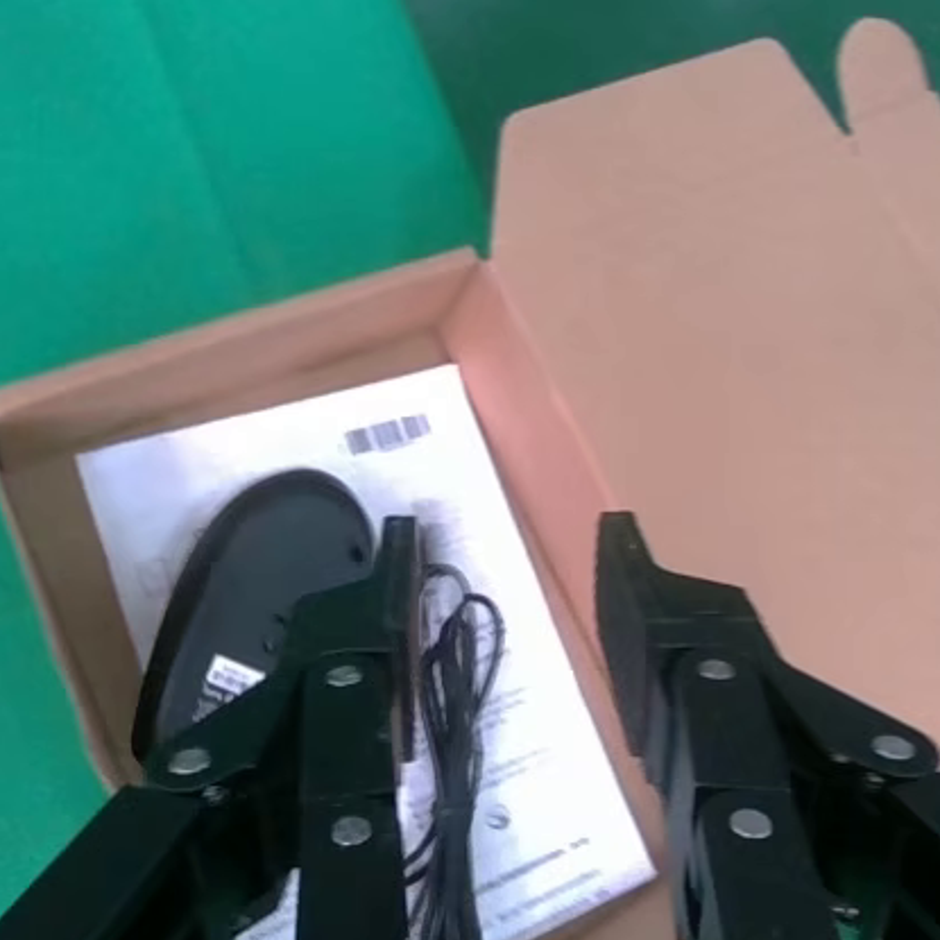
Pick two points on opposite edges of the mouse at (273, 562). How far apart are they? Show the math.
Actual span ≈ 9.6 cm
Opposite edges: (141, 693), (348, 490)
Span in pixels = √((348 - 141)² + (693 - 490)²) = 290 px
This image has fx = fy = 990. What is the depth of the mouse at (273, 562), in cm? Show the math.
Distance = focal length · actual span / span in pixels = 990 · 9.6 / 290 = 32.8 cm
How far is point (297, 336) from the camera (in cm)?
33.3
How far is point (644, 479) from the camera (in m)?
0.320
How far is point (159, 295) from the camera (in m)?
0.357
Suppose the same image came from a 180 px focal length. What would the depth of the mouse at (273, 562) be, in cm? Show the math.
Distance = focal length · actual span / span in pixels = 180 · 9.6 / 290 = 6.0 cm
